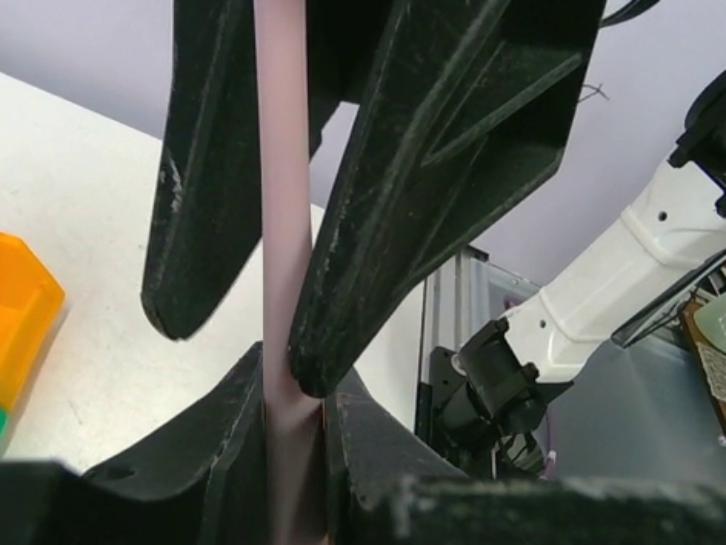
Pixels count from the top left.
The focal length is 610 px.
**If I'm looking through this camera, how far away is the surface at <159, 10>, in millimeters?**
approximately 670 millimeters

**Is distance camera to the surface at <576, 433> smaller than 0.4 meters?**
no

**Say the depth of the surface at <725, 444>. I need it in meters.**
approximately 0.808 meters

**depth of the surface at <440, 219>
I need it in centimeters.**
approximately 11.9 centimeters

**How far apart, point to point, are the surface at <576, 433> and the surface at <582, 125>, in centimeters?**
approximately 35.2 centimeters

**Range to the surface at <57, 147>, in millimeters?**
approximately 654 millimeters

